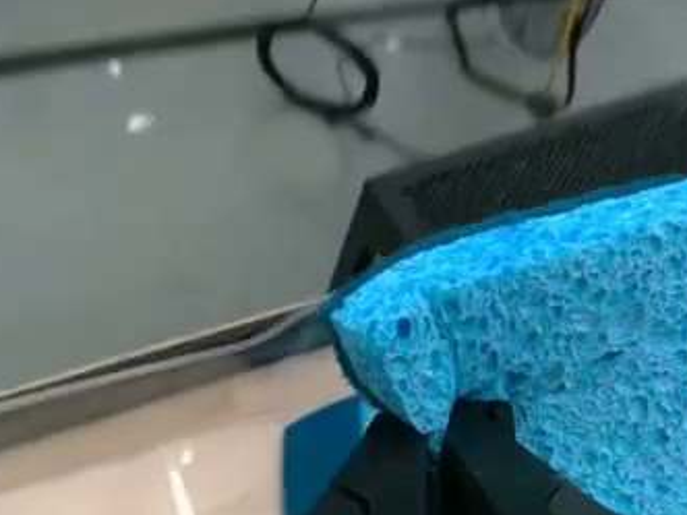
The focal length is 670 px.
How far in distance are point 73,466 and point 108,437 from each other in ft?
0.07

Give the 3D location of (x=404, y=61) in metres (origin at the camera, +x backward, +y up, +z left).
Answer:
(-1.792, 0.513, -0.160)

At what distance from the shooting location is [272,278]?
1374 millimetres

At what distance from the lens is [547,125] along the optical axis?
0.92 meters

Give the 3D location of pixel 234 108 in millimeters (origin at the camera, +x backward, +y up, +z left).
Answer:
(-1586, 343, 252)

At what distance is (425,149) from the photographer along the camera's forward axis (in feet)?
5.36

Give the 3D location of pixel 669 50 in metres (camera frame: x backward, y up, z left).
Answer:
(-2.074, 0.633, -1.001)

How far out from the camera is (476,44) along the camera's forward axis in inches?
73.94

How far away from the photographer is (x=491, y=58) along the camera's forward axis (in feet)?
6.09

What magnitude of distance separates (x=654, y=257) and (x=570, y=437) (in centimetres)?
3.2

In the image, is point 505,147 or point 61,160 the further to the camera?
point 61,160

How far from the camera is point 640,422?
4.39 inches

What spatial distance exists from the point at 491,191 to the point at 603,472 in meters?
0.74

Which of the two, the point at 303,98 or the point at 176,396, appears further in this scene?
the point at 303,98

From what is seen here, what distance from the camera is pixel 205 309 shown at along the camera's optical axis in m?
1.31

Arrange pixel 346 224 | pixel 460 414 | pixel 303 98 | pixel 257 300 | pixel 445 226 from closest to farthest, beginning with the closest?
pixel 460 414, pixel 445 226, pixel 257 300, pixel 346 224, pixel 303 98

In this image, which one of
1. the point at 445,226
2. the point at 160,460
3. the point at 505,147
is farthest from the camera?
the point at 505,147

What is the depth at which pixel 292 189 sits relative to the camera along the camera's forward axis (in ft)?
4.91

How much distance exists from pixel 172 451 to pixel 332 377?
96mm

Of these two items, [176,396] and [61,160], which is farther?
[61,160]

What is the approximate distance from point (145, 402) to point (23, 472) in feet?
0.22

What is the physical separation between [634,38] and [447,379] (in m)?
2.27

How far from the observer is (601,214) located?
4.30 inches
